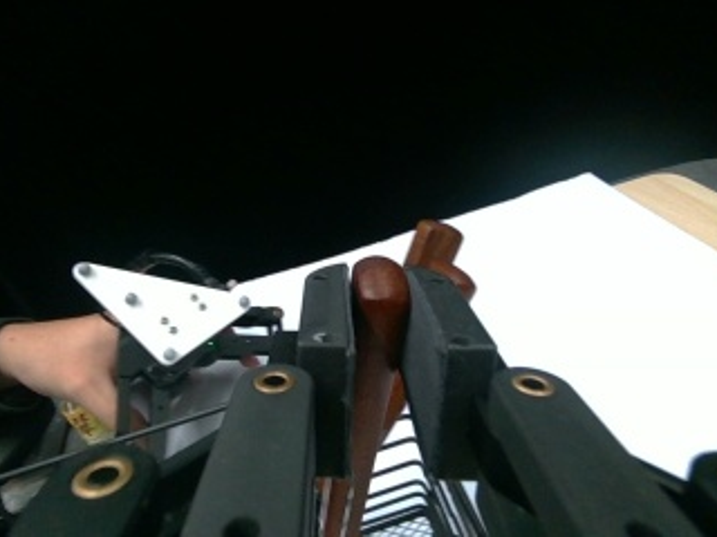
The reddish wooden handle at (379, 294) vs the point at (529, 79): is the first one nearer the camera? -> yes
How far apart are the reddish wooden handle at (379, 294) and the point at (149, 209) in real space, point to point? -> 1053 millimetres
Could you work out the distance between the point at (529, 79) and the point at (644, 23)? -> 265 millimetres
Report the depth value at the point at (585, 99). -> 1154 millimetres
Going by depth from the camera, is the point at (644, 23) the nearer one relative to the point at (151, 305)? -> no
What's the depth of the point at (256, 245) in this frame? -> 1145 millimetres
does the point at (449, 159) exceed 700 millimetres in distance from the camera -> yes
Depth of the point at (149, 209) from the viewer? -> 1034 millimetres
